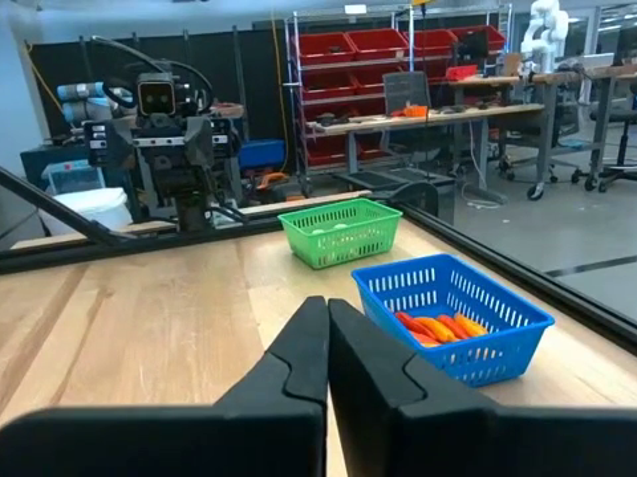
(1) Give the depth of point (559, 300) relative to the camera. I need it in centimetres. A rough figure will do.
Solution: approximately 46 cm
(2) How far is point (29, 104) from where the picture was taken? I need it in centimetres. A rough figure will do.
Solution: approximately 385 cm
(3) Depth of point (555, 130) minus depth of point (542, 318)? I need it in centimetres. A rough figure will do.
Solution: approximately 329 cm
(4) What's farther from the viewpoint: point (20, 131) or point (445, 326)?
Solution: point (20, 131)
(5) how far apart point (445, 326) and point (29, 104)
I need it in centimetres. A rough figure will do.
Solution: approximately 465 cm
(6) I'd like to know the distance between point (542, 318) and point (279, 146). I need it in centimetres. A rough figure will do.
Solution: approximately 341 cm
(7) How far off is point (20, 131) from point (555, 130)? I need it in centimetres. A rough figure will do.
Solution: approximately 475 cm
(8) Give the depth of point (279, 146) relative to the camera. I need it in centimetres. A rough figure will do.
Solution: approximately 361 cm
